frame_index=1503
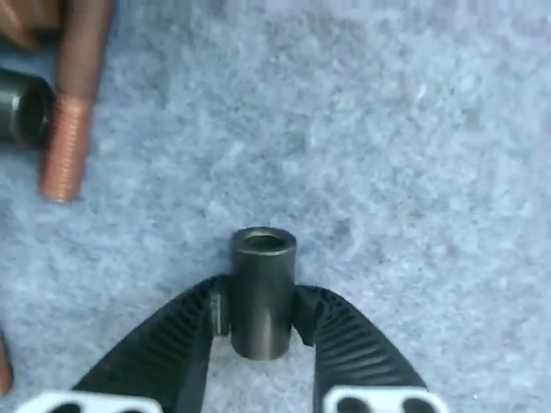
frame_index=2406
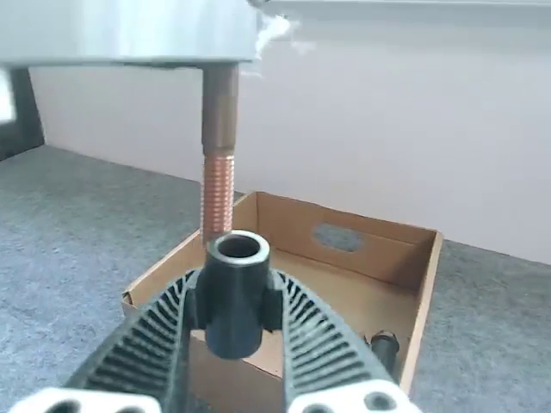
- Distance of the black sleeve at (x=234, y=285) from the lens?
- 0.107 m
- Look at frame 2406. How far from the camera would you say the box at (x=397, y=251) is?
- 0.352 m
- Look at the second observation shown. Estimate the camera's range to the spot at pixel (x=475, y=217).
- 0.413 m
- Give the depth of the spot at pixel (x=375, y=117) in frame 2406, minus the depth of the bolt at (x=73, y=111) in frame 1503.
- 0.313 m
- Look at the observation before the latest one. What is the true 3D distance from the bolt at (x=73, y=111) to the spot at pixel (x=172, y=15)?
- 0.038 m
